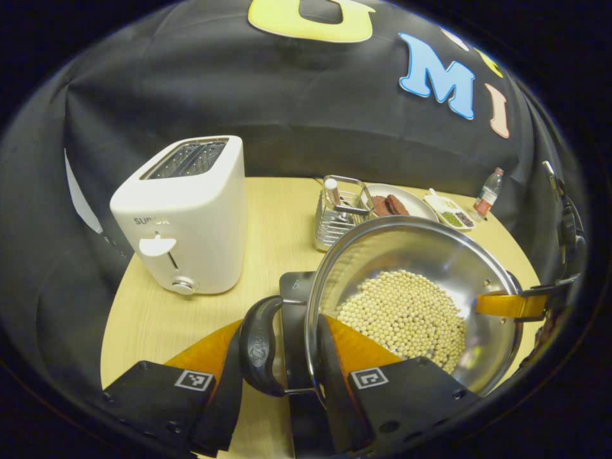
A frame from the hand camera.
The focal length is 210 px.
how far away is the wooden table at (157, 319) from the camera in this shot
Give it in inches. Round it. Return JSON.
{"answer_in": 8}

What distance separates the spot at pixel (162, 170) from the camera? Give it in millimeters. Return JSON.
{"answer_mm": 194}

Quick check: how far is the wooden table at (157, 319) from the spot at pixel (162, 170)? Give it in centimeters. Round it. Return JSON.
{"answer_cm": 23}

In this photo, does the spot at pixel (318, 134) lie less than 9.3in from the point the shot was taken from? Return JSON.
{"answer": false}

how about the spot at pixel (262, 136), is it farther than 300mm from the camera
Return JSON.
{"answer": true}

